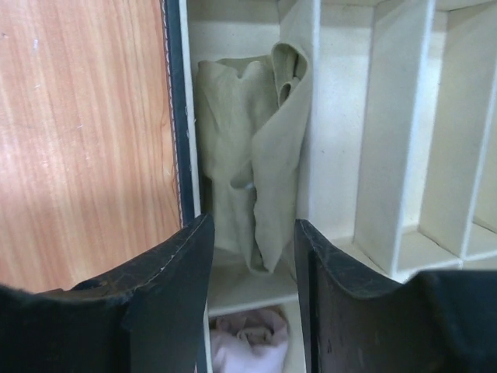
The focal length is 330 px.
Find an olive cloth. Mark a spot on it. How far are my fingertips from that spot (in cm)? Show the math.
Where the fingertips would meet: pixel (252, 225), depth ≈ 14.9 cm
Olive cloth: pixel (254, 91), depth ≈ 15.0 cm
Forward = object depth − fingertip depth = 15.0 − 14.9 = 0.1 cm
Right of the fingertips ≈ 0.1 cm
Down from the fingertips ≈ -6.0 cm
Straight-line distance = √(forward² + right² + down²) = √(0.1² + 0.1² + (-6.0)²) = 6.0 cm
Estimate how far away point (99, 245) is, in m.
0.20
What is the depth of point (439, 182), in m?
0.24
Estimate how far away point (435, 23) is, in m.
0.22
